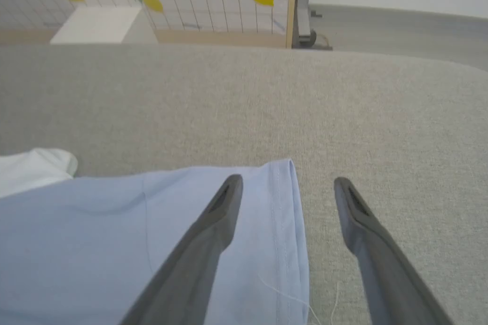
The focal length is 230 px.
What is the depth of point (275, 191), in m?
0.19
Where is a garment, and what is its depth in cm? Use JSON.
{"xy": [79, 237], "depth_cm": 16.7}
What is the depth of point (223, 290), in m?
0.16
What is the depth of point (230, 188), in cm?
9.3
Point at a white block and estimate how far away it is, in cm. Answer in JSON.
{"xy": [96, 25], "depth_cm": 65.1}
